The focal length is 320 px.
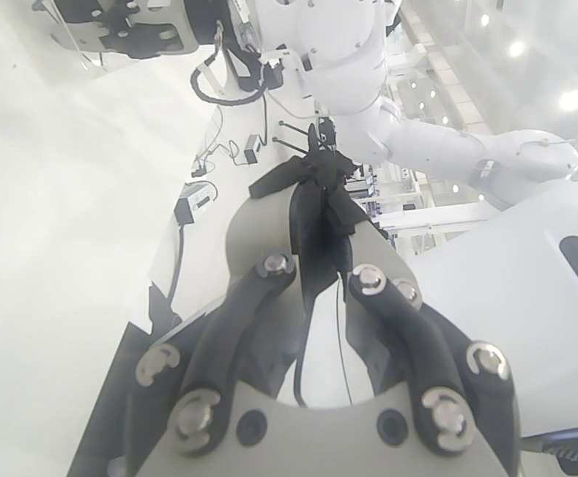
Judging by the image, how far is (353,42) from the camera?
0.952ft

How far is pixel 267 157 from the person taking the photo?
3099 millimetres

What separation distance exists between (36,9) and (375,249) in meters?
0.40

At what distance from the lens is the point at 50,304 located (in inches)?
12.52

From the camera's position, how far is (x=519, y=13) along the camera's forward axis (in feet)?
12.67

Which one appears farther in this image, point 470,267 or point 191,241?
point 191,241

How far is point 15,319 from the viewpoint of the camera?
0.957 ft

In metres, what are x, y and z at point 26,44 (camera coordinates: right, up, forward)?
(-0.228, 0.175, 0.301)

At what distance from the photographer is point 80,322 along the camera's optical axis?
13.61 inches

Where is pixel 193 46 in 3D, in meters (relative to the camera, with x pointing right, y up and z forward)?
(-0.089, 0.186, 0.304)

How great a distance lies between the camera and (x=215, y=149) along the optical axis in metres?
2.18

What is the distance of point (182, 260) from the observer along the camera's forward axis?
168.4 centimetres

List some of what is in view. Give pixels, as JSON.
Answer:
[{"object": "thin black strip", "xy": [340, 330]}]

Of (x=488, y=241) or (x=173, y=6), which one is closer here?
(x=173, y=6)

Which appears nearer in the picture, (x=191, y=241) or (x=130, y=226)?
(x=130, y=226)

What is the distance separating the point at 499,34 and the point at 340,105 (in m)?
5.84

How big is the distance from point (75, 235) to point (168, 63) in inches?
12.22

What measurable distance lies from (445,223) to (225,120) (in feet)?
10.27
